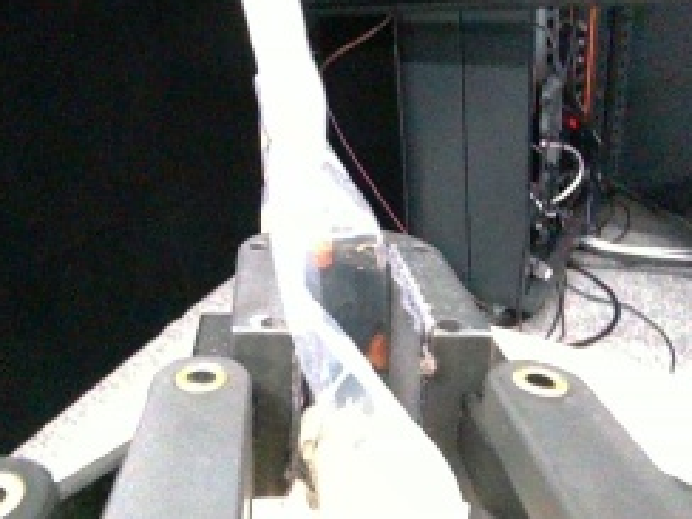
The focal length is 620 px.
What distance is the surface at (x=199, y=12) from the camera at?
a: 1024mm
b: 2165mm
a
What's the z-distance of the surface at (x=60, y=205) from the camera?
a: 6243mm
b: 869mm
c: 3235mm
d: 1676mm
b
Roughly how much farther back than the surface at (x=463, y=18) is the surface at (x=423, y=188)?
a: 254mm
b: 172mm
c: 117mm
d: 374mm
a
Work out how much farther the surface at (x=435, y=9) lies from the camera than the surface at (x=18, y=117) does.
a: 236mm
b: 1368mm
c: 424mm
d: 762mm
a
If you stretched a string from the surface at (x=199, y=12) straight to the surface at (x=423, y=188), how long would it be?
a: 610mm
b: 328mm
a
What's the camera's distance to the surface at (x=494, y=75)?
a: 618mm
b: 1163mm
b
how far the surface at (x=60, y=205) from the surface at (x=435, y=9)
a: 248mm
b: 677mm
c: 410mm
b
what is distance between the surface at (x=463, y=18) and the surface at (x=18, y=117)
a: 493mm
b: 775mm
b
